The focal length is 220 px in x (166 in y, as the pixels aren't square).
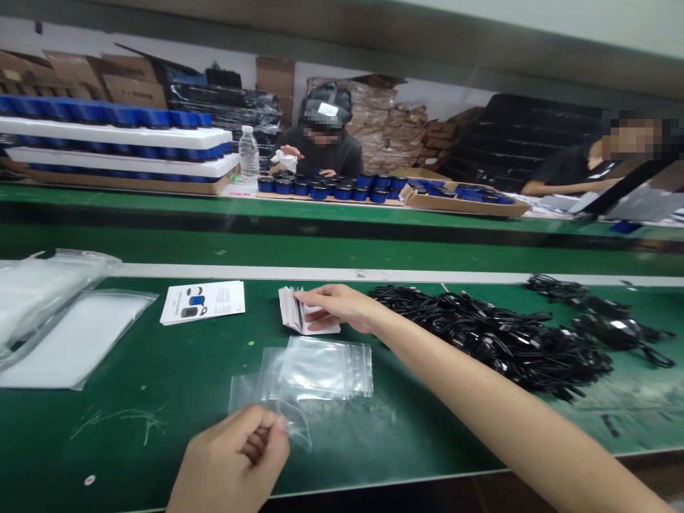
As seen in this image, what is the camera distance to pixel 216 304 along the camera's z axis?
0.312 m

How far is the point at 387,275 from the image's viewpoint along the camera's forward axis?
45.9 centimetres

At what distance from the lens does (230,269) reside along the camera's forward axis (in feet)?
1.283

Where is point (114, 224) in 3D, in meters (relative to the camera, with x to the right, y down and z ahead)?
(-0.633, -0.120, 0.554)

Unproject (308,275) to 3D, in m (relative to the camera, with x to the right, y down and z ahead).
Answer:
(-0.064, 0.046, 0.410)

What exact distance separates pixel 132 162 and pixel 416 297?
866 millimetres

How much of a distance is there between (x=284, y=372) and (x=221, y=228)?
0.788m

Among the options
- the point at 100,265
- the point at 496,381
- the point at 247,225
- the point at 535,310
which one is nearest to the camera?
the point at 496,381

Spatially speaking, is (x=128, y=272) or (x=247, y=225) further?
(x=247, y=225)

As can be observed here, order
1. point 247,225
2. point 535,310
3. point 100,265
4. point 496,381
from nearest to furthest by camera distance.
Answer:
point 496,381 < point 100,265 < point 535,310 < point 247,225

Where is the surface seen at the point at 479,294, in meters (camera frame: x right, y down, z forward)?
(0.261, 0.096, 0.459)

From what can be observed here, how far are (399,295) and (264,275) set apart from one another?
24.3cm

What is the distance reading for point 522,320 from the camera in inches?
14.09

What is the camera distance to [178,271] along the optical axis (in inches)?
14.25

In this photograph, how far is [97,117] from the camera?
480 mm

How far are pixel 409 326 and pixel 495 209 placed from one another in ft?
2.709

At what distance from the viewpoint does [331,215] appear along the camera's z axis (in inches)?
28.28

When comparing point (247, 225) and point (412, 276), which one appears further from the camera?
point (247, 225)

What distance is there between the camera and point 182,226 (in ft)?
2.192

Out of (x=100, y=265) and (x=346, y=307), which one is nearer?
(x=346, y=307)

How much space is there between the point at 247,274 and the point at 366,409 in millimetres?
298

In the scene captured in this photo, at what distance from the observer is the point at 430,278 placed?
468 mm

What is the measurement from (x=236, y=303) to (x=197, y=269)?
0.131 meters
